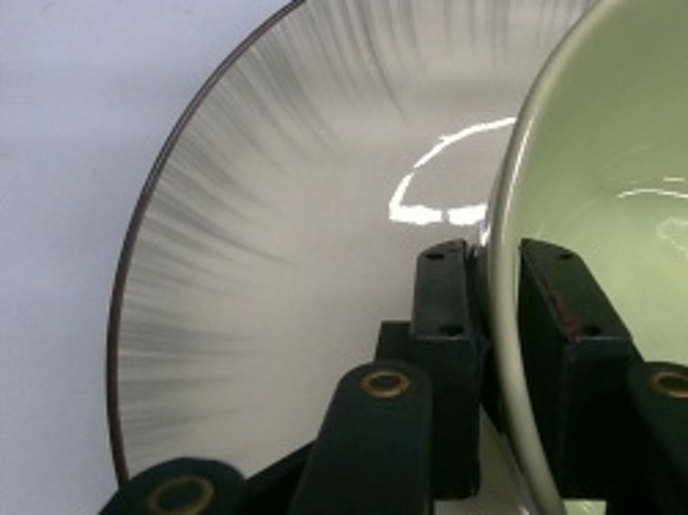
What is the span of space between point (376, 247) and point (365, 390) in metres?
0.07

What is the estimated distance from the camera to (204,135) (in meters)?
0.12

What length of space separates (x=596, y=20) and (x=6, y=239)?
12.8cm

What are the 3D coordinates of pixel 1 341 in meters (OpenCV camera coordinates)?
(-0.071, 0.018, 0.137)

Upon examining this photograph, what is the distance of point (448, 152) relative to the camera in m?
0.14

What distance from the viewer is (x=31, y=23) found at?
15.4 cm

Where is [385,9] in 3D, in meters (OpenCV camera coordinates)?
(0.009, -0.055, 0.132)

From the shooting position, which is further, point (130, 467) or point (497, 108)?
point (497, 108)

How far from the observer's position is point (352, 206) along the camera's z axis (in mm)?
138

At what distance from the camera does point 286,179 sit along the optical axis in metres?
0.13

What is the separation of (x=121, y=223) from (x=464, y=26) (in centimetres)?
9.2

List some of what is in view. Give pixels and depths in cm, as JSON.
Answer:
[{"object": "streaked grey-white plate", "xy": [264, 234], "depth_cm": 13.0}]

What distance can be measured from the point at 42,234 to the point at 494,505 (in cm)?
11.5

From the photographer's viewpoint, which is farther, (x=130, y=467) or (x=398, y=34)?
(x=398, y=34)

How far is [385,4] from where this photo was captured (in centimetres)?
13.2

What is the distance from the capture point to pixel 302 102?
131 millimetres

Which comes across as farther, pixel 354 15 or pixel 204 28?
pixel 204 28

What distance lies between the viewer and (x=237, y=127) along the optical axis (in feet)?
0.40
